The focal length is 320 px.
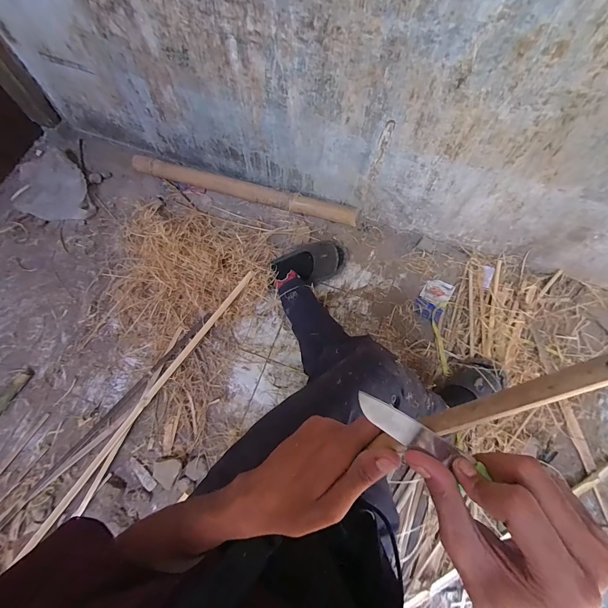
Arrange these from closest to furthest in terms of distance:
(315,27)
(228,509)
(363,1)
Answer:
(228,509) → (363,1) → (315,27)

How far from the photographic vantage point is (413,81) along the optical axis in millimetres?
715

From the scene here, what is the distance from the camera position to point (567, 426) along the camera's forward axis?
0.931m

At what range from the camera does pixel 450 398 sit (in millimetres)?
900

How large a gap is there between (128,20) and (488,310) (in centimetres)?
131.3

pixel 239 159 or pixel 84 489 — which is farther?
pixel 239 159

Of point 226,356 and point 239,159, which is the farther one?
point 239,159

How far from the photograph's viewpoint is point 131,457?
3.030 feet

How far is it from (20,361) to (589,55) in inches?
65.71

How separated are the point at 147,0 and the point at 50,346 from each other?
1.041 m

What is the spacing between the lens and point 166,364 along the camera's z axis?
979 millimetres

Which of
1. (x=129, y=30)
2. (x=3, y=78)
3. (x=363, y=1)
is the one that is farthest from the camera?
(x=3, y=78)

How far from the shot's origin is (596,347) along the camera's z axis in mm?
1008

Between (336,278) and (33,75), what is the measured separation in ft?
4.375

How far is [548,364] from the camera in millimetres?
985

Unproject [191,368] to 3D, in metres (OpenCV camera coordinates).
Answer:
(-0.349, 0.200, 0.987)

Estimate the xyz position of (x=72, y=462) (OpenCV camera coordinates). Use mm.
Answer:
(-674, 462, 925)

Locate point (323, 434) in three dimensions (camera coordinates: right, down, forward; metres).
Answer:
(0.017, 0.109, 0.267)

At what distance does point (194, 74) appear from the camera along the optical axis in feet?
2.969

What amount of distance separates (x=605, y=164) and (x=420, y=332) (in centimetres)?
59.4

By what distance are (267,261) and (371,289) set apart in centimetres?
36.9

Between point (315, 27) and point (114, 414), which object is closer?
point (315, 27)

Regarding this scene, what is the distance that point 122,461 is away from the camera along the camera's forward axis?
3.019 feet
